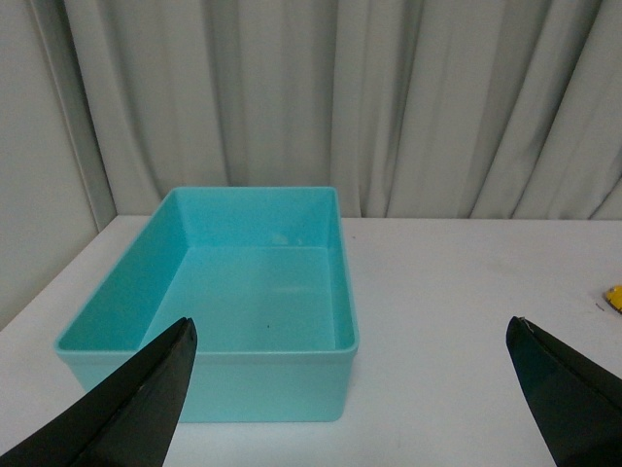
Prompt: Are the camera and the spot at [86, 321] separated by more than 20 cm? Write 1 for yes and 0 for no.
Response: 1

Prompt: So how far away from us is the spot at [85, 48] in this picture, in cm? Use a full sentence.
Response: The range from the camera to the spot at [85, 48] is 49.3 cm.

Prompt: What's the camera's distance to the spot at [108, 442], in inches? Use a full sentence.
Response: Looking through the camera, the spot at [108, 442] is about 2.5 in away.

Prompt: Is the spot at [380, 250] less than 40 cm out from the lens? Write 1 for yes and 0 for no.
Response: 0

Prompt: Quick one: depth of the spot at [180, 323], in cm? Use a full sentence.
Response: The spot at [180, 323] lies at roughly 9.4 cm from the camera.

